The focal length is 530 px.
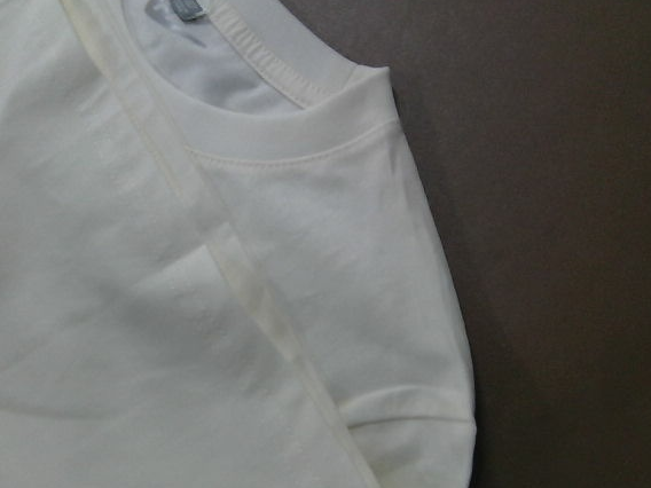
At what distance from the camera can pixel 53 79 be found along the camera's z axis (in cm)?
23.7

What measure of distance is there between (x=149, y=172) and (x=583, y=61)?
0.178 m

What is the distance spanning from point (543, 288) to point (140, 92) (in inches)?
7.18

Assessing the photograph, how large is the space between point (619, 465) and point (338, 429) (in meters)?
0.093

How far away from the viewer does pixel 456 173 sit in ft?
0.658

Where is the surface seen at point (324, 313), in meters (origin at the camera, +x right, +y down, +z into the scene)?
(0.000, 0.026, 0.198)

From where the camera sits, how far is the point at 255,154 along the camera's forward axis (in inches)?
8.46

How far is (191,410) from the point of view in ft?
0.654

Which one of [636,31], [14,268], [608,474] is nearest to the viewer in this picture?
[608,474]

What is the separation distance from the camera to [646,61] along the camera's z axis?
7.76 inches

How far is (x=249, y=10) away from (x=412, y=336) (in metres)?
0.154

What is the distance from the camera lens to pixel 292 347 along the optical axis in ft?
0.648

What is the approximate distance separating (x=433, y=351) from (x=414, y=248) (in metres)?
0.038

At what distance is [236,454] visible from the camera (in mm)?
193

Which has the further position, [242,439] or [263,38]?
[263,38]

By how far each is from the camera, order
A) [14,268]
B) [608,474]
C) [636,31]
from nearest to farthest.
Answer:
[608,474] < [636,31] < [14,268]

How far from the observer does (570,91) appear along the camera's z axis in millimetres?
200

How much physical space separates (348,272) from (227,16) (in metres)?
0.125

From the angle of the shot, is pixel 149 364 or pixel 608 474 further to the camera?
pixel 149 364

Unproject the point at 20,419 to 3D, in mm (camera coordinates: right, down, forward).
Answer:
(-120, 69, 210)

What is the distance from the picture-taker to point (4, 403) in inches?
8.36

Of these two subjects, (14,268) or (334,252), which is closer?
(334,252)

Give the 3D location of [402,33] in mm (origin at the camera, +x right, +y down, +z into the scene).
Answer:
(32, -86, 215)
